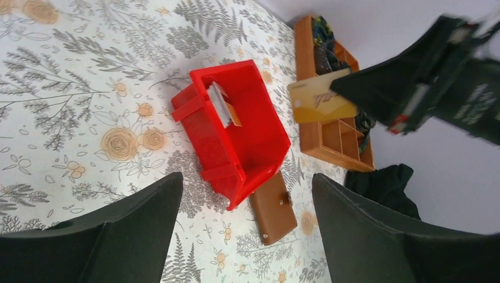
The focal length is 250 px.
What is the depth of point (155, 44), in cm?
35.4
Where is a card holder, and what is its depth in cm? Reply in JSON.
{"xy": [269, 198], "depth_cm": 41.6}
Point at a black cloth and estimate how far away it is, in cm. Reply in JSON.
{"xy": [379, 185], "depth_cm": 65.1}
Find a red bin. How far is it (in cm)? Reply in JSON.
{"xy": [230, 150], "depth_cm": 29.8}
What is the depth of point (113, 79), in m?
0.302
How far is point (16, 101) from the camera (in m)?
0.236
